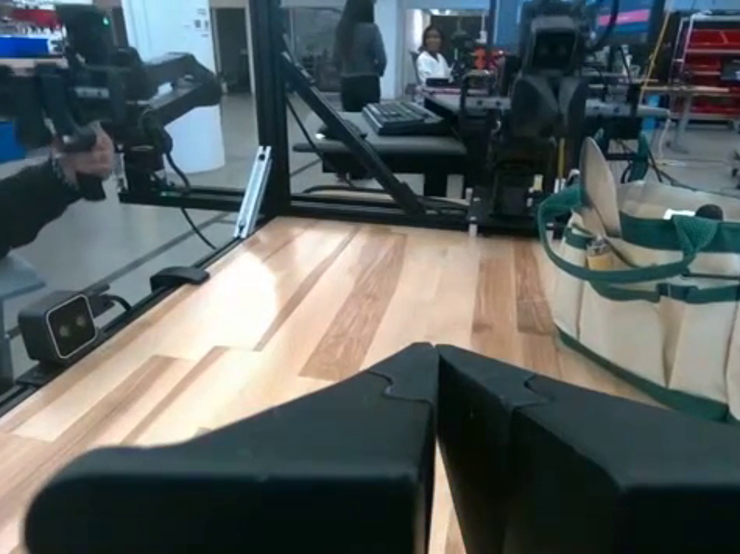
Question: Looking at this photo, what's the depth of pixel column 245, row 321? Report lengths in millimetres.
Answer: 492mm.

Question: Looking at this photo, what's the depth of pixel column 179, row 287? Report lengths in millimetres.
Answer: 561mm.

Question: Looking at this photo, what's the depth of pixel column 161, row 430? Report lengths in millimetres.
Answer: 351mm.

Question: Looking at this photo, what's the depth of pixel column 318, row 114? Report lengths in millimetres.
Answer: 730mm.

